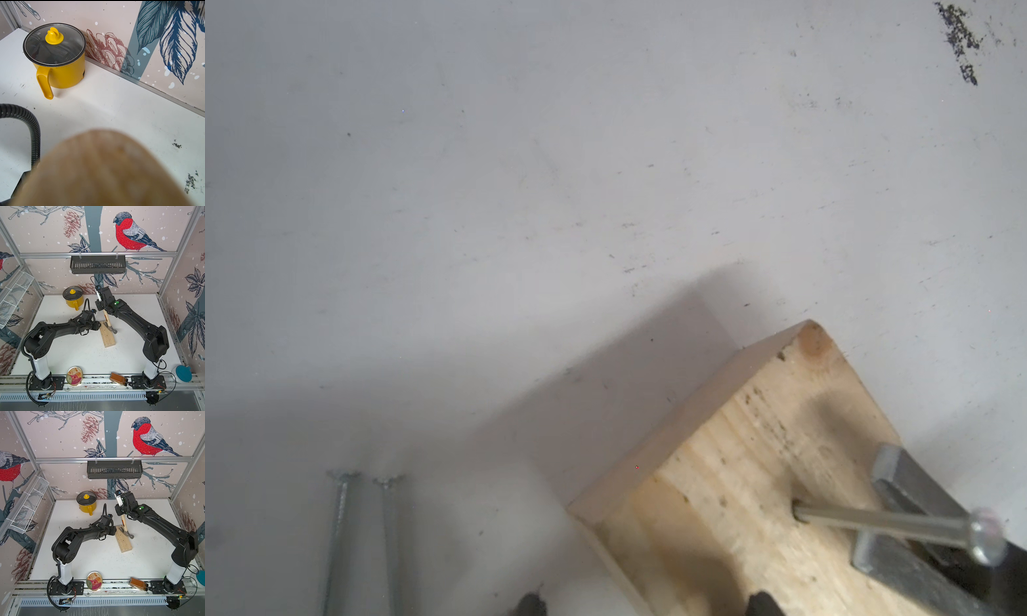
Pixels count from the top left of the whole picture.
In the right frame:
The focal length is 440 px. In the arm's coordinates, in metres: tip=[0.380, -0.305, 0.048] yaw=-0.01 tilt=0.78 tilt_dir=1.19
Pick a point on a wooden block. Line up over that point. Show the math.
Wooden block: pixel (765, 470)
Where the gripper would land: (642, 613)
Gap right in the picture ≈ 0.029 m
Gap up in the picture ≈ 0.028 m
Picture right, in the arm's axes = (cos(yaw), sin(yaw)) = (cos(-0.01), sin(-0.01)) = (1.000, -0.010)
Picture up, in the arm's axes = (-sin(yaw), cos(yaw)) = (0.010, 1.000)
Move = gap right · picture right + gap up · picture up = 0.029 · (1.000, -0.010) + 0.028 · (0.010, 1.000) = (0.029, 0.028) m
Target = tip + move = (0.380, -0.305) + (0.029, 0.028) = (0.409, -0.277) m
Length of the move = √(0.029² + 0.028²) = 0.040 m
Lined up already (within 0.02 m)? 0.040 ≥ 0.02, so no
